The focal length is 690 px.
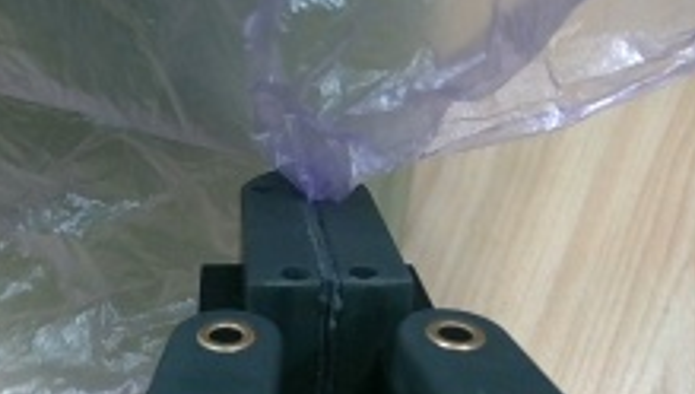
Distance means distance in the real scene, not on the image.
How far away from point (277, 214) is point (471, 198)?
0.185 m

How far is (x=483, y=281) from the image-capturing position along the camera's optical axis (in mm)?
251

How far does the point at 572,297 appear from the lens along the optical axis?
24.4 centimetres

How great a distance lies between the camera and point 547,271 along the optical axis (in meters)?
0.252

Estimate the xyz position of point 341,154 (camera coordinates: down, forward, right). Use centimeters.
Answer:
(-0.7, 11.1, -0.1)

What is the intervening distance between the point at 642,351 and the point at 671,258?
0.039 metres

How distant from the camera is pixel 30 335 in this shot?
0.195m

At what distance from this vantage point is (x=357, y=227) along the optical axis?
98 mm

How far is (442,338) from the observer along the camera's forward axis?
0.078m

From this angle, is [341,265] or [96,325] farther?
[96,325]

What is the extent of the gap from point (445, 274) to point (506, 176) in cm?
5.3

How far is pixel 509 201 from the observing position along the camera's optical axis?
0.901 feet

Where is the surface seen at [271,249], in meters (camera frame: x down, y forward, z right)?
(0.007, 0.090, -0.010)

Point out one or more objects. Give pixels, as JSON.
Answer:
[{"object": "bag", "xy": [52, 77]}]

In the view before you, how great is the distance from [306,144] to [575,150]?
20.2cm

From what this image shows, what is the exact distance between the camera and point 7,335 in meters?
0.194
